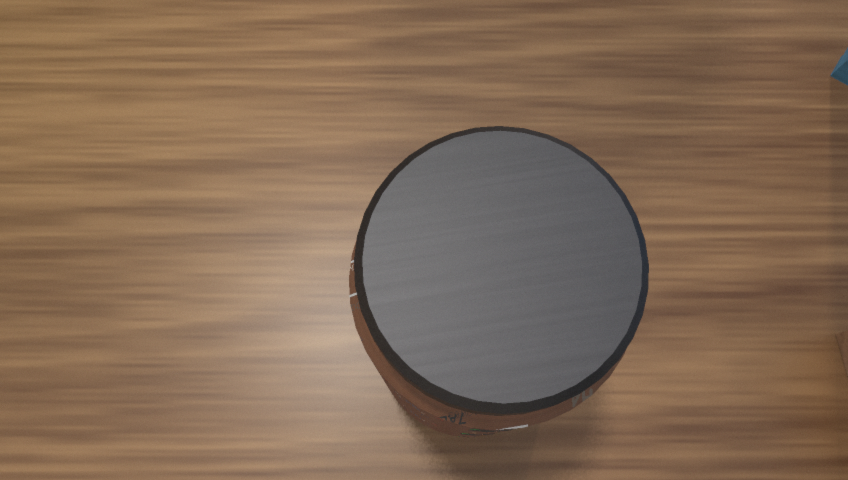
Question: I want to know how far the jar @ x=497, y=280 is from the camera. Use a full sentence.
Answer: In camera coordinates, the jar @ x=497, y=280 has a depth of 166 millimetres.

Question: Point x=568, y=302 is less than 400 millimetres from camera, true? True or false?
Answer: True

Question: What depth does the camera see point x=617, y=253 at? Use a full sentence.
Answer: The distance from the camera to point x=617, y=253 is 168 millimetres.

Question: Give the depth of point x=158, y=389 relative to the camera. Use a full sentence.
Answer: The distance between the lens and point x=158, y=389 is 304 millimetres.

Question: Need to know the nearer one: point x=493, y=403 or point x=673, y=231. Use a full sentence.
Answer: Comparing point x=493, y=403 and point x=673, y=231, the smaller distance from the camera belongs to point x=493, y=403.

